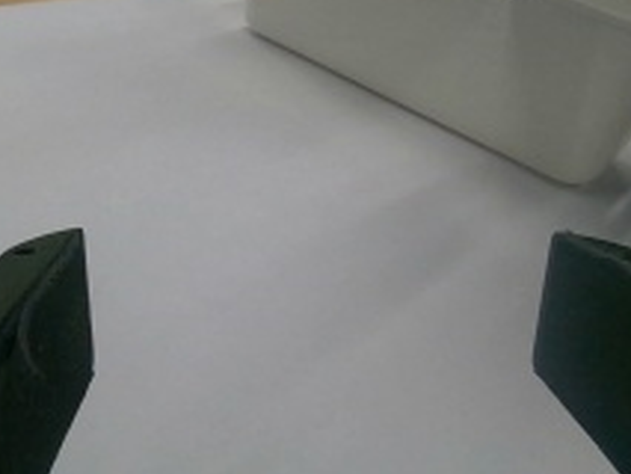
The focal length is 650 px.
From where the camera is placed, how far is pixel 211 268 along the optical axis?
0.832 ft

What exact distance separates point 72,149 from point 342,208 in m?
0.131

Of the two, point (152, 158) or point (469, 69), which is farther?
point (469, 69)

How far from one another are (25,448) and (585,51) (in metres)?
0.347

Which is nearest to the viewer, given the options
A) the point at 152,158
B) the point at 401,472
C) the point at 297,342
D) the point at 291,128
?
the point at 401,472

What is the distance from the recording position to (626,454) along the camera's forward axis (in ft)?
0.293

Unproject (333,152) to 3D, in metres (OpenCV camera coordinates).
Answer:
(0.009, -0.045, 0.355)

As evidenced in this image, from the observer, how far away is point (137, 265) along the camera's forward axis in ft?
0.799

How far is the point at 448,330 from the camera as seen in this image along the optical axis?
10.20 inches

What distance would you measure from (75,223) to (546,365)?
0.202 metres

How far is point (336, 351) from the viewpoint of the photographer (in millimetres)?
234

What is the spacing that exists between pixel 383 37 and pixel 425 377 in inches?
9.62

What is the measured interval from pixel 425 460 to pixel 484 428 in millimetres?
30

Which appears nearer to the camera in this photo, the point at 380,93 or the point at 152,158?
the point at 152,158

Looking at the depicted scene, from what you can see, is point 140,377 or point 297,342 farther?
point 297,342

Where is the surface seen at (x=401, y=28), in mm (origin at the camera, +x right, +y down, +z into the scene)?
(50, -125, 398)

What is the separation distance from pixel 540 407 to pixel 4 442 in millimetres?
212

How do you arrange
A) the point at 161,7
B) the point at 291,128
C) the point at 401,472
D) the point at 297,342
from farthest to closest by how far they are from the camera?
the point at 161,7, the point at 291,128, the point at 297,342, the point at 401,472

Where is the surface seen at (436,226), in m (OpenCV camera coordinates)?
(0.058, -0.005, 0.319)

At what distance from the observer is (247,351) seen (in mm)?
223

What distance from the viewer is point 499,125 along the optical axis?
388mm

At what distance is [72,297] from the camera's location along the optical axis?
0.085 meters

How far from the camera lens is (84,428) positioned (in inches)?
7.13
